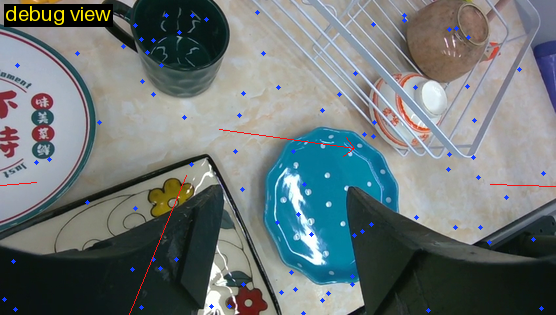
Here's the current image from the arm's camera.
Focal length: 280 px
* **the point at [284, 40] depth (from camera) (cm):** 40.1
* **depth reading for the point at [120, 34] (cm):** 29.9
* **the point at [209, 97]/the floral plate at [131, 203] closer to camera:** floral plate at [131, 203]
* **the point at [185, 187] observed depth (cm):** 31.0
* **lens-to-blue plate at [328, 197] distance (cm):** 37.4
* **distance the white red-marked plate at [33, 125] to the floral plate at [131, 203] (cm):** 12.3
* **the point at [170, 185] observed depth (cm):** 30.3
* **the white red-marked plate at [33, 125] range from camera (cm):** 27.9
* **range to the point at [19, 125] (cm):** 27.5
